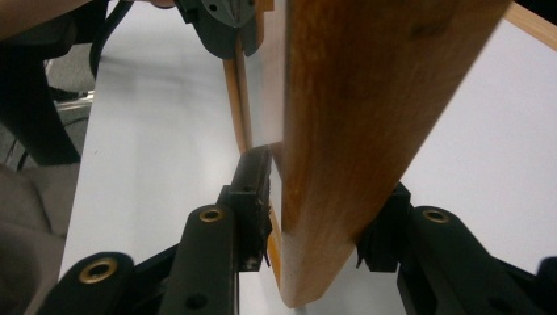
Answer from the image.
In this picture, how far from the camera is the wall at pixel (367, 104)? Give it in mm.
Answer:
42 mm
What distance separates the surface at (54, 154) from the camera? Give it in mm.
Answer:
444 mm
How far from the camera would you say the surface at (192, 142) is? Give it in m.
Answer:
0.247 m
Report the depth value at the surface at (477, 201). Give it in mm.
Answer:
208 mm
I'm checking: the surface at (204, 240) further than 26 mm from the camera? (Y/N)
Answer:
Y
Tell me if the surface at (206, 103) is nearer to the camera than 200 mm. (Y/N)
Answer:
N
